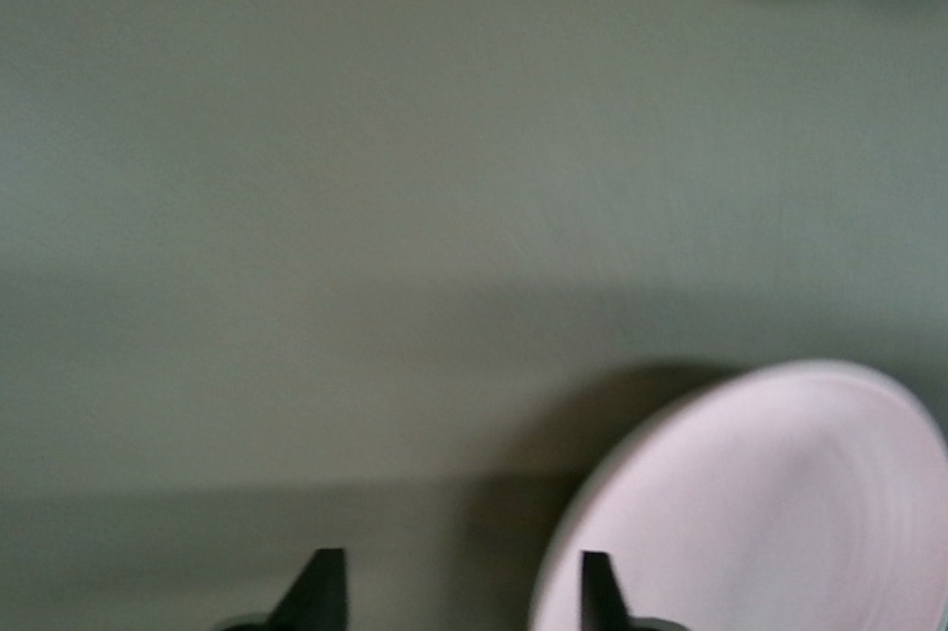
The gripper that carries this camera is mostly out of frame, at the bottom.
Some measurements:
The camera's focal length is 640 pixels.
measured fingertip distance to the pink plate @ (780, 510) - 0.152 m.
